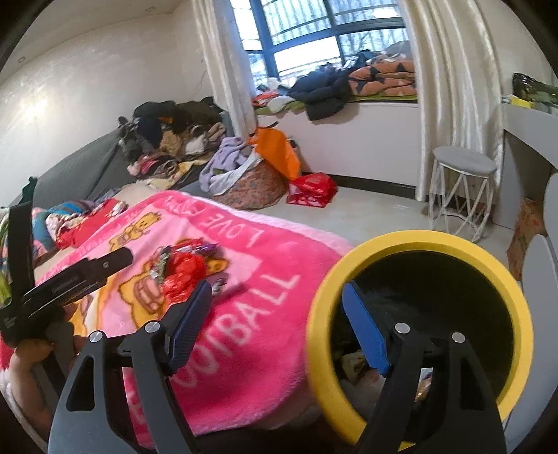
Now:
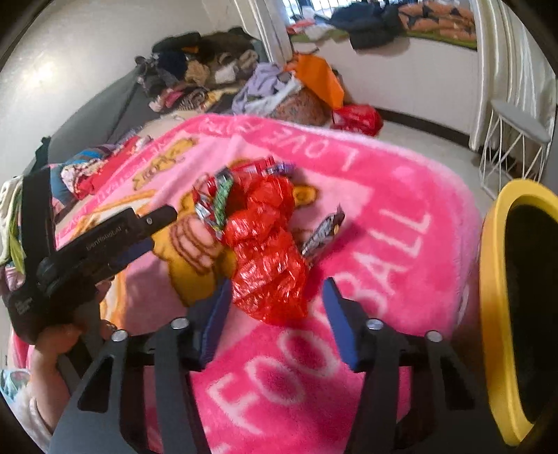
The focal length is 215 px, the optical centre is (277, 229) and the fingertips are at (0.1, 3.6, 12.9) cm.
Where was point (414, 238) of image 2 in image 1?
[280, 292]
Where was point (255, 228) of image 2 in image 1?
[176, 285]
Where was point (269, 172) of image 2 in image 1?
[194, 251]
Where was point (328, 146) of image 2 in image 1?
[243, 229]
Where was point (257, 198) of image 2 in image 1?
[180, 268]
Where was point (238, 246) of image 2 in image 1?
[167, 295]
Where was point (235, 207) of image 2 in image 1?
[170, 272]
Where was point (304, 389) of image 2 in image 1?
[196, 378]
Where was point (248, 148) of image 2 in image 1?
[190, 230]
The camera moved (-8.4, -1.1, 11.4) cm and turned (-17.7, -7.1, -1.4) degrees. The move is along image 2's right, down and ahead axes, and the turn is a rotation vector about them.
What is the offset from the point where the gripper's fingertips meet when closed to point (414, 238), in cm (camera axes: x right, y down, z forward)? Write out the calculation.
Match in image 1: (280, 292)
Lens distortion: too large to triangulate
Estimated depth ≈ 16.2 cm
Right of the camera ≈ 12.1 cm
Down from the camera ≈ 0.8 cm
From the fingertips = (right, down, depth) − fingertips = (12.1, 0.8, 16.2) − (0.1, 3.6, 12.9) = (12.0, -2.8, 3.3) cm
Between the fingers? no
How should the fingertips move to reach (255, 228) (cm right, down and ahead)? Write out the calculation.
Match in image 1: (176, 285)
Lens distortion: too large to triangulate
Estimated depth ≈ 16.4 cm
Right of the camera = (x − centre x) × depth / focal length = (255 − 277) × 16.4 / 215 = -1.7 cm
Down from the camera = (y − centre y) × depth / focal length = (228 − 229) × 16.4 / 215 = -0.1 cm
From the fingertips = (right, down, depth) − fingertips = (-1.7, -0.1, 16.4) − (0.1, 3.6, 12.9) = (-1.8, -3.7, 3.5) cm
Between the fingers? no
